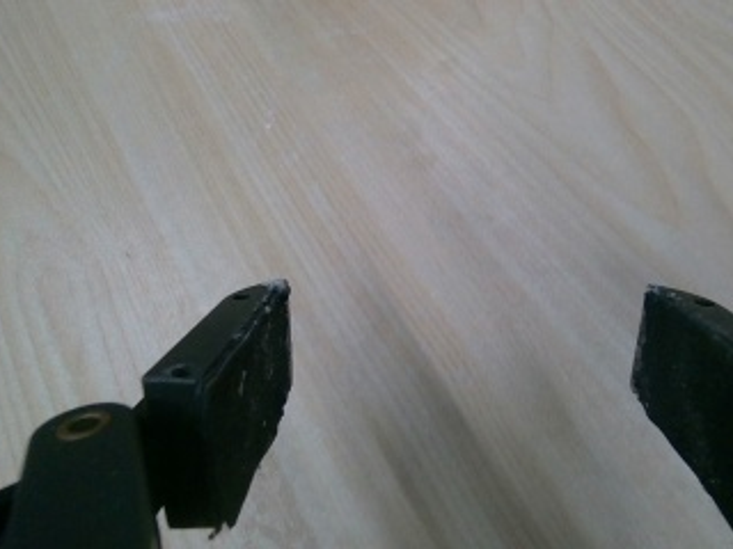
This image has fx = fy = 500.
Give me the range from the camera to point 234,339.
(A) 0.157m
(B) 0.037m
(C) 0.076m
C
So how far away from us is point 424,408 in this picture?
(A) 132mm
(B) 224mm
A
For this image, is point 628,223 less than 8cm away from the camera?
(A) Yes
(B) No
B
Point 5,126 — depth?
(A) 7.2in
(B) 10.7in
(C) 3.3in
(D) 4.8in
A
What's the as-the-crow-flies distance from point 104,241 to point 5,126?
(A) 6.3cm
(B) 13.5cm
A
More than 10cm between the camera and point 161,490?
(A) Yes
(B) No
B
